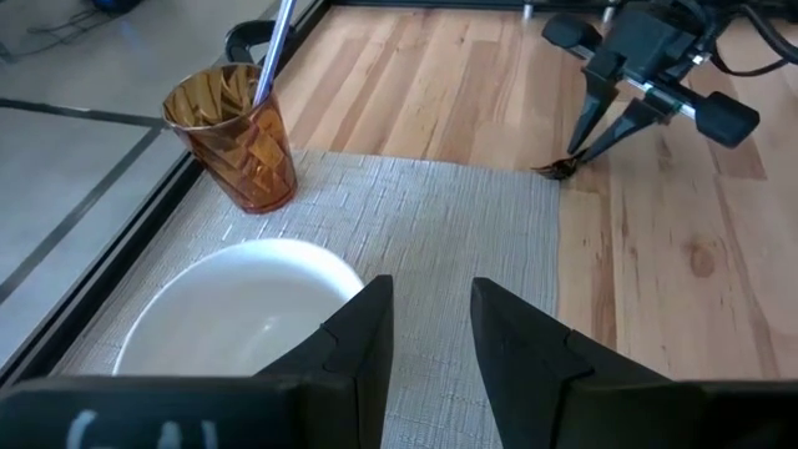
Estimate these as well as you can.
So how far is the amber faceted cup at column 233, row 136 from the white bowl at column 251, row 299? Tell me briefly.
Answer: Close to 0.127 m.
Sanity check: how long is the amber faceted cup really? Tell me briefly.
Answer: Best guess, 0.134 m.
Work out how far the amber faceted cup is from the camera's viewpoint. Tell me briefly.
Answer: Roughly 0.313 m.
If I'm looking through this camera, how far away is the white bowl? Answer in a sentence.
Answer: Its depth is about 0.293 m.
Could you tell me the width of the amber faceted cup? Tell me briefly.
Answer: About 0.078 m across.
